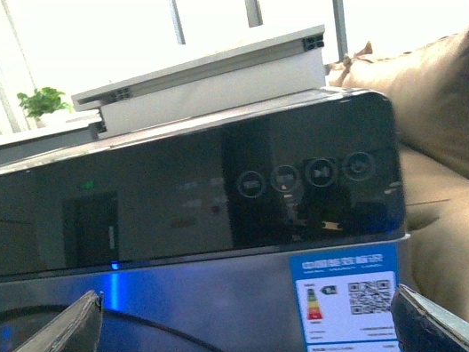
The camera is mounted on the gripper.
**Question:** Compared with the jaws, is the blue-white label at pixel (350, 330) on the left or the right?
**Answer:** From what I can see, right.

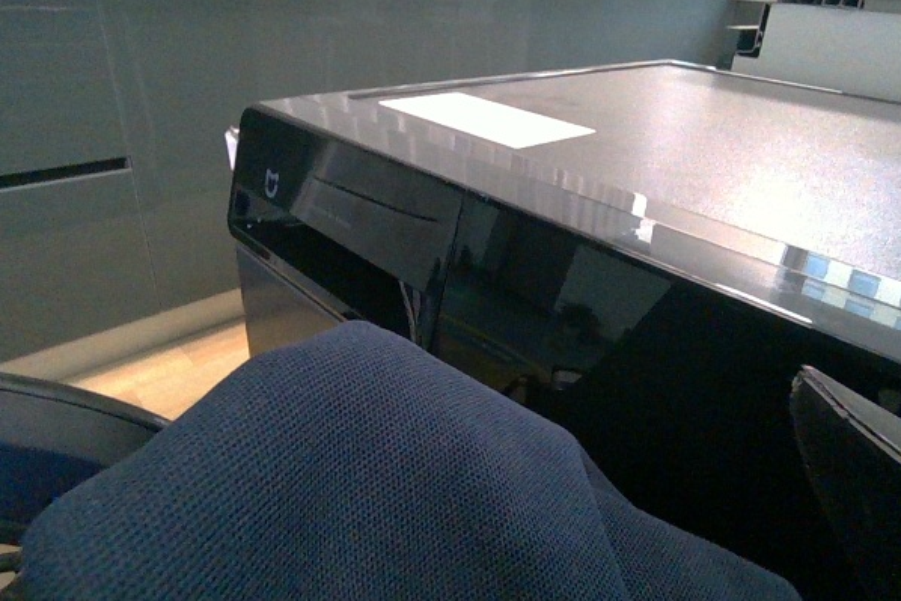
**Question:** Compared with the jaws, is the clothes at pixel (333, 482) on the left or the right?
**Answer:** From what I can see, left.

